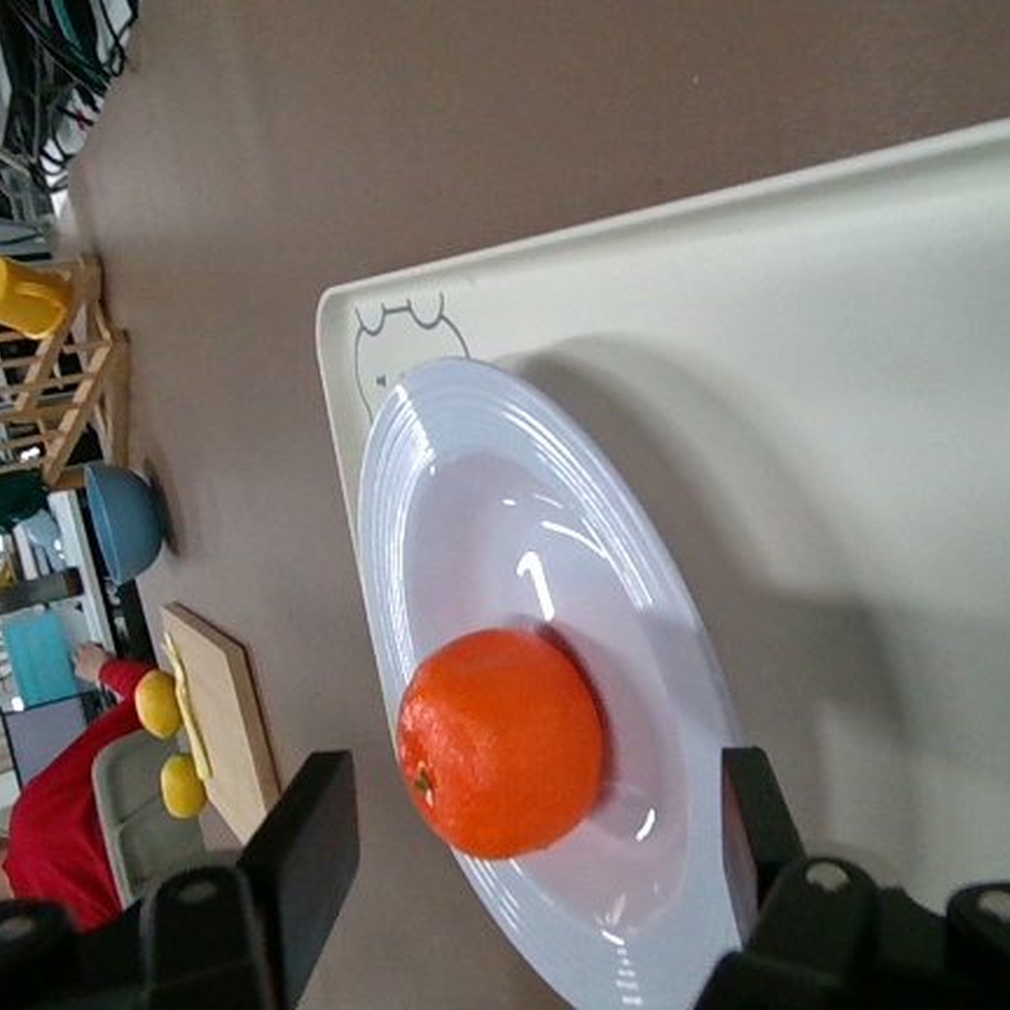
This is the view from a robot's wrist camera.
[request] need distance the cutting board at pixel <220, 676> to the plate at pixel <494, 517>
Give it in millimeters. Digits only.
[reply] 601
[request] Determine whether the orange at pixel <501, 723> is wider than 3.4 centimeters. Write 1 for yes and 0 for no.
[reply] 1
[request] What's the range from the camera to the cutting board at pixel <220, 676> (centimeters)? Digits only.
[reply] 83
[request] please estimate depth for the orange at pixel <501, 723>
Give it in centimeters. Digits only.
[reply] 28
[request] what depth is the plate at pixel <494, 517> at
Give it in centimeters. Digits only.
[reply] 35
